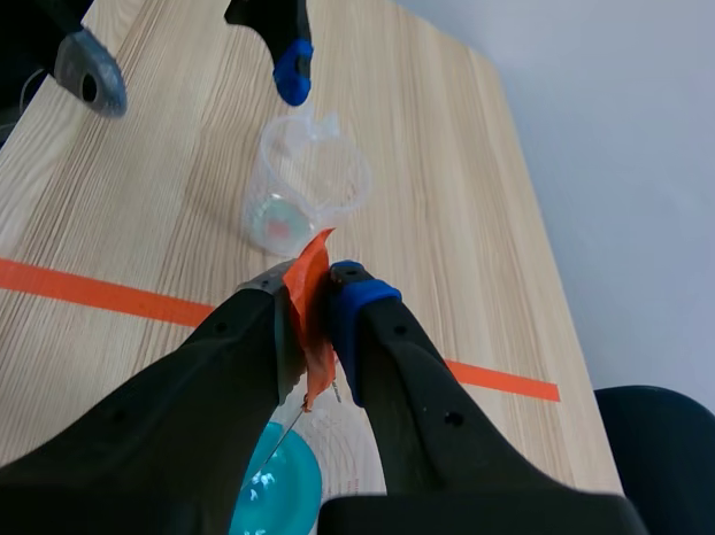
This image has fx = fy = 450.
The z-distance from the camera to the spot at pixel (668, 520) is 0.445 metres.
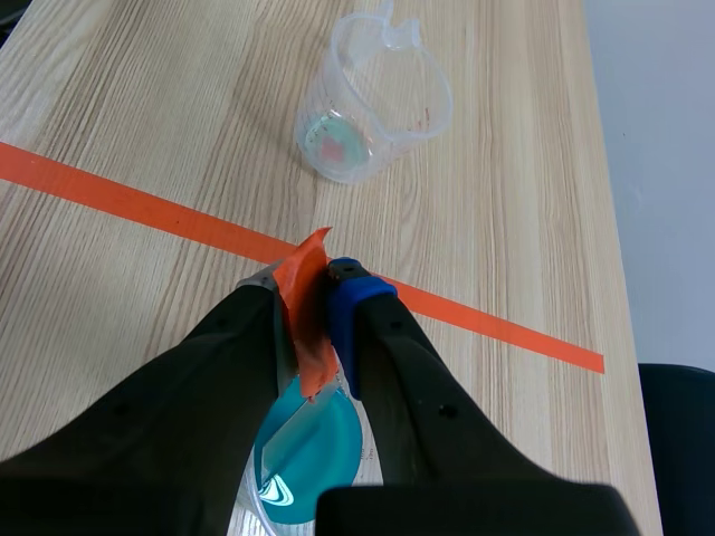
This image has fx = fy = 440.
The z-distance from the camera to the spot at pixel (129, 325) is 0.234 metres.
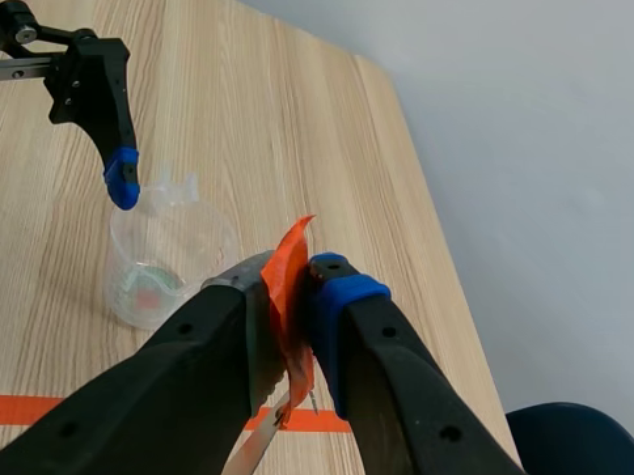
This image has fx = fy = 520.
The z-distance from the camera to the spot at pixel (142, 124) is 0.564 metres.
